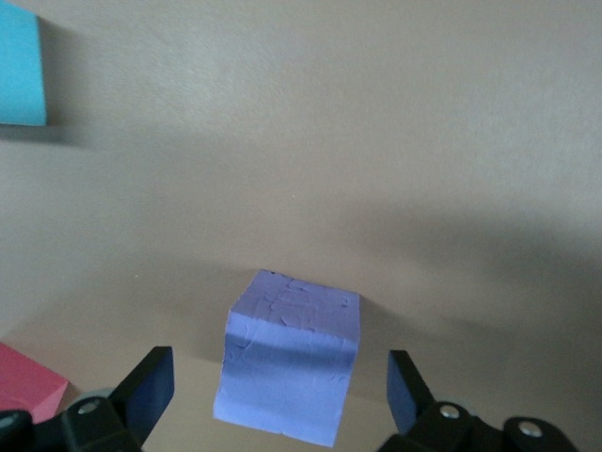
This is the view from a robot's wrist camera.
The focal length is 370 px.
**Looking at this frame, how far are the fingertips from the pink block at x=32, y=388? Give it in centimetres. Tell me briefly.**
19.5 cm.

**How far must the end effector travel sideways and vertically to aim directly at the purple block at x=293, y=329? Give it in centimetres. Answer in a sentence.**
I'd say 0.6 cm right and 1.8 cm up.

